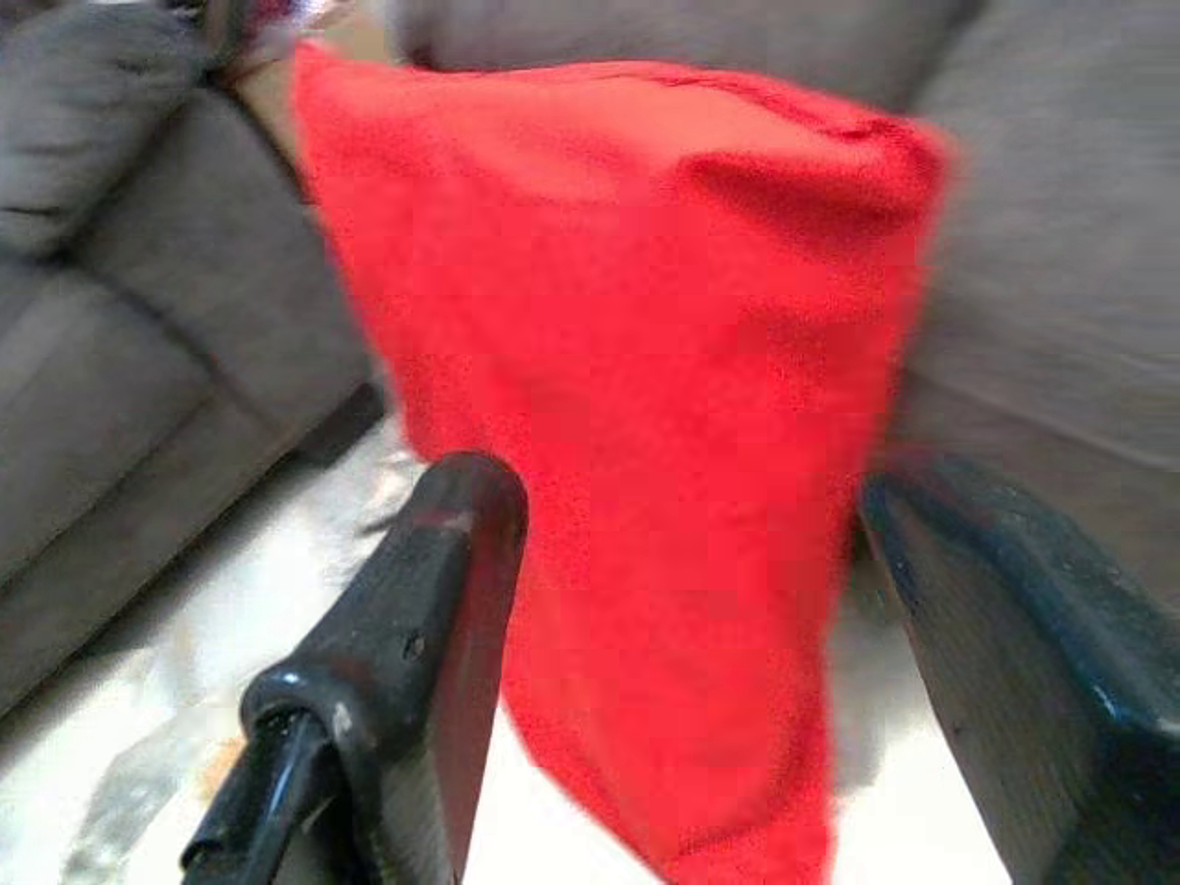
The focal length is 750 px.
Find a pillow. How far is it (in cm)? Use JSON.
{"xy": [867, 50], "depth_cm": 31.1}
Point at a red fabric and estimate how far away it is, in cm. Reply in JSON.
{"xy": [633, 275], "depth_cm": 25.6}
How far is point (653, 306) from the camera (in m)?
0.26
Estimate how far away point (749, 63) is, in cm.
29.6
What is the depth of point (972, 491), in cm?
8.0
